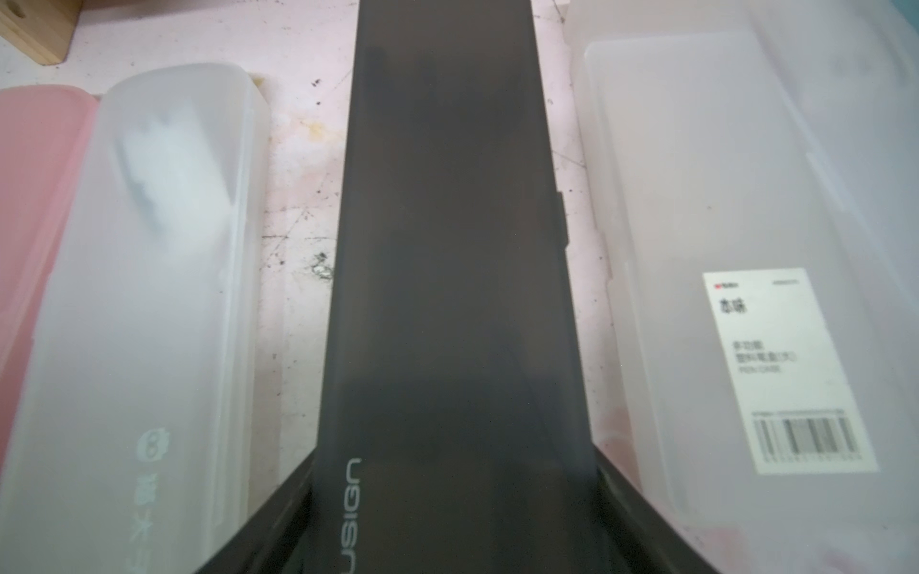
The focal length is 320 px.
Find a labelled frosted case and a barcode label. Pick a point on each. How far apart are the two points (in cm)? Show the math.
Labelled frosted case: at (164, 198), depth ~ 13.9 cm
Barcode label: at (796, 439), depth ~ 10.3 cm
Offset across the image ~ 24.8 cm
Depth offset = 13.9 - 10.3 = 3.6 cm
Total distance = sqrt(offset across the image**2 + depth offset**2) = sqrt(24.8**2 + 3.6**2) = 25.1 cm
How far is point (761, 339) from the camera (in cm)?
10.6
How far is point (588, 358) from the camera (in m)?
0.124
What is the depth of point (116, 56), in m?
0.187
